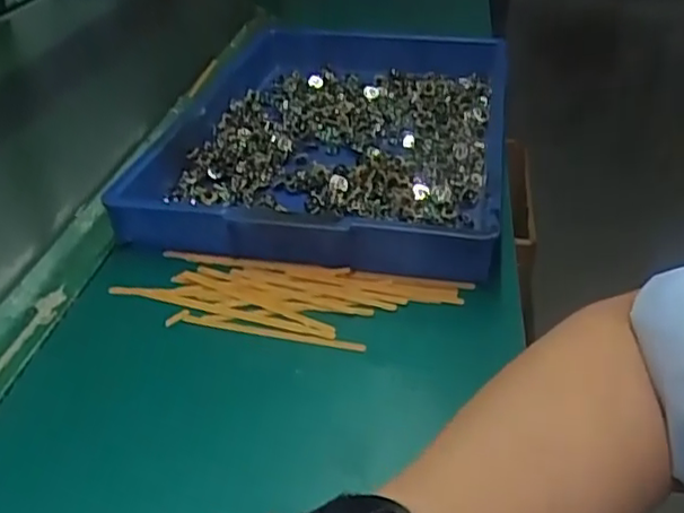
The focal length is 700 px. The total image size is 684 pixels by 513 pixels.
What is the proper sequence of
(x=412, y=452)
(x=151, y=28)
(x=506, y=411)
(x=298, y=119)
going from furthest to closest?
1. (x=151, y=28)
2. (x=298, y=119)
3. (x=412, y=452)
4. (x=506, y=411)

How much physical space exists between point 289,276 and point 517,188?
79.1cm

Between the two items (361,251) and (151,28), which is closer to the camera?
(361,251)

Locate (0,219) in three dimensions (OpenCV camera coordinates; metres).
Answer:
(-0.674, -0.072, 1.382)

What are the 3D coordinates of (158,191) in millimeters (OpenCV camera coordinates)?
(-153, -54, 584)

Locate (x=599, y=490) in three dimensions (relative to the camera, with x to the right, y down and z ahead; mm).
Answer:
(101, 91, 273)

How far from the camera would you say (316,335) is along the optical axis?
1.477 feet

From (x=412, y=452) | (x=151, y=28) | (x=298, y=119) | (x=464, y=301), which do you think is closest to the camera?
(x=412, y=452)

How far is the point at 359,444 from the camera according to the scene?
0.43m

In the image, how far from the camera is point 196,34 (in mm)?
1214

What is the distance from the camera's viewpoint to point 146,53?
3.984 feet

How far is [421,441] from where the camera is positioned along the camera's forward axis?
423 mm

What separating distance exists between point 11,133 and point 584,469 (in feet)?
4.13

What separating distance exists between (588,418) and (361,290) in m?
0.22

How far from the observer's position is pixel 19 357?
436 millimetres

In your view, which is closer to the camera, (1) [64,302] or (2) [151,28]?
(1) [64,302]

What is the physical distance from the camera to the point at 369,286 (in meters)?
0.48

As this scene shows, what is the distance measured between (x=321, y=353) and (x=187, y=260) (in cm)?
14.9

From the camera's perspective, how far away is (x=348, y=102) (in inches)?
28.24

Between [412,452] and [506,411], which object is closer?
[506,411]

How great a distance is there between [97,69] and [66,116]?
0.11 m

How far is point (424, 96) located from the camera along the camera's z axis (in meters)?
0.72

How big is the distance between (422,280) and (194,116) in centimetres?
31.0
